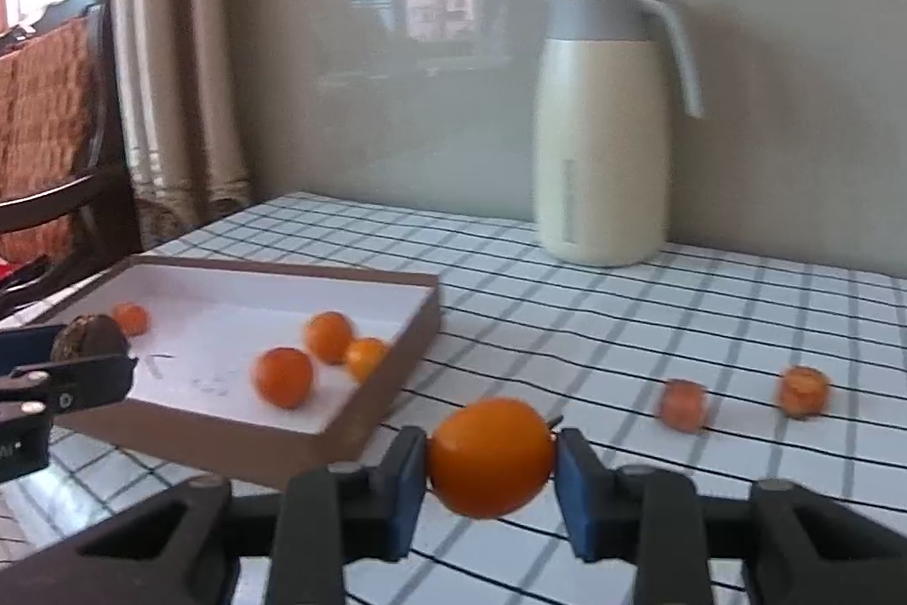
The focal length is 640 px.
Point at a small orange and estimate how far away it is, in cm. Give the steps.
Location: (282, 372)
Opposite edges: (282, 347), (282, 408)
Size in the image = 408 − 347 = 61 px
Real size ≈ 4.0 cm
Depth = focal length × real size / size in the image = 640 × 4.0 / 61 = 42.0 cm
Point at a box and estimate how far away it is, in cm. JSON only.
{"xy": [188, 337], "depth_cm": 49.7}
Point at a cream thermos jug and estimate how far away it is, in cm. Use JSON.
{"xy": [603, 141], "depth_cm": 55.7}
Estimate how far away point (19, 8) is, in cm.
152.2
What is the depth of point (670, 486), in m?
0.09
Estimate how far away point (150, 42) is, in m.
0.78
